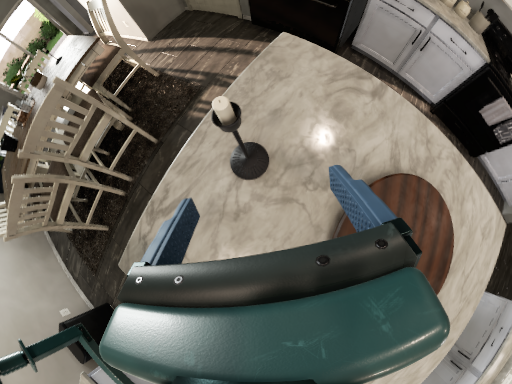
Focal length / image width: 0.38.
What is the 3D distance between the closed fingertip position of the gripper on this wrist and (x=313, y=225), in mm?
297

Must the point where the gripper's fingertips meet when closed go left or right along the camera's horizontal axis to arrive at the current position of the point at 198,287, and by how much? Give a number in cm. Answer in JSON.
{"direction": "left", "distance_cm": 2.2}

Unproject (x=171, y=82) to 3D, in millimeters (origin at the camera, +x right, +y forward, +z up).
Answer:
(-800, 1534, 1037)

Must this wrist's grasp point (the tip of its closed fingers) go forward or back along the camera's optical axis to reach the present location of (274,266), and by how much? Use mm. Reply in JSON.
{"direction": "back", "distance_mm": 93}

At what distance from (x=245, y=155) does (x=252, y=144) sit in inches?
2.45

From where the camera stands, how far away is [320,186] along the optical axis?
0.420 m

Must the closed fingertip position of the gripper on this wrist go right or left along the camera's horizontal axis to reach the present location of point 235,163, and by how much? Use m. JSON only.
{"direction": "left", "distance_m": 0.049}

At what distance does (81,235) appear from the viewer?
147.9 cm

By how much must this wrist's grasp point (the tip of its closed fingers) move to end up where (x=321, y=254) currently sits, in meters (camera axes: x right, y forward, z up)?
(0.018, -0.095, -0.019)

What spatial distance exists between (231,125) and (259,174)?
217mm

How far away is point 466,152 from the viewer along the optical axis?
1180 millimetres

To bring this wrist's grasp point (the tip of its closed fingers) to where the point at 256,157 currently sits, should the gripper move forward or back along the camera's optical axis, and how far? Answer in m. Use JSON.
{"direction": "forward", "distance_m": 0.268}

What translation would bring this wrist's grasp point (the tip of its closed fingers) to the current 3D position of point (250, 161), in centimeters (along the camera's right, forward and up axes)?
(-1.5, 26.5, 6.6)

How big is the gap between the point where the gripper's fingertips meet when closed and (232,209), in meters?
0.290

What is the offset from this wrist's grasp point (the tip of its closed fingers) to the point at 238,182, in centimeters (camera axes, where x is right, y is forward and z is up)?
(-4.3, 28.7, 2.2)

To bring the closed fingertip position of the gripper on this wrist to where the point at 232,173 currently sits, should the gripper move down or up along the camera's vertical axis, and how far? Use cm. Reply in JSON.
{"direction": "up", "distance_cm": 4.3}

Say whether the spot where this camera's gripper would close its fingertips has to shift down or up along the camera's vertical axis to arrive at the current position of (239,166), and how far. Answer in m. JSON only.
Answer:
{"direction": "up", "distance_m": 0.057}

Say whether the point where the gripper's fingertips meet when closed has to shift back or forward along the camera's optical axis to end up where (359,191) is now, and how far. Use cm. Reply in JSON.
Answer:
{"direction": "back", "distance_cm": 5.1}

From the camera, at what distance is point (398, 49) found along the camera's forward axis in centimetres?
101.1
